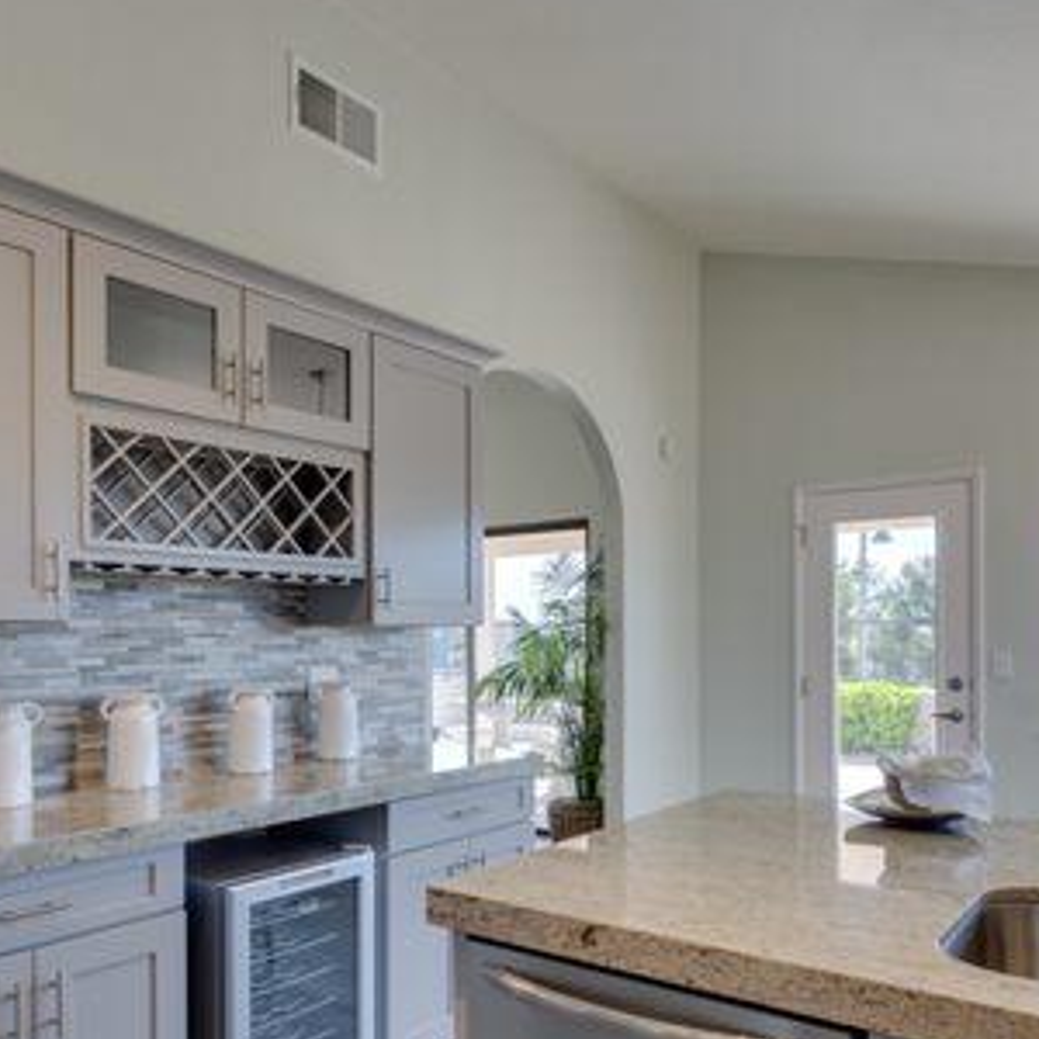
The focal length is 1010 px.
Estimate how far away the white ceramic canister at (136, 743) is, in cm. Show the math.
Opposite edges: (132, 693), (132, 792)
Actual span ≈ 25.8 cm
Span in the image = 792 − 693 = 99 px
Distance = focal length × actual span / span in the image = 1010 × 25.8 / 99 = 263.2 cm
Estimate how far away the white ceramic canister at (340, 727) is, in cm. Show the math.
Opposite edges: (337, 681), (337, 762)
Actual span ≈ 25.8 cm
Span in the image = 762 − 681 = 81 px
Distance = focal length × actual span / span in the image = 1010 × 25.8 / 81 = 321.7 cm
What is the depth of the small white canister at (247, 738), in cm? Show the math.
Opposite edges: (251, 689), (250, 775)
Actual span ≈ 25.0 cm
Span in the image = √((251 − 250)² + (775 − 689)²) = 86 px
Distance = focal length × actual span / span in the image = 1010 × 25.0 / 86 = 293.6 cm
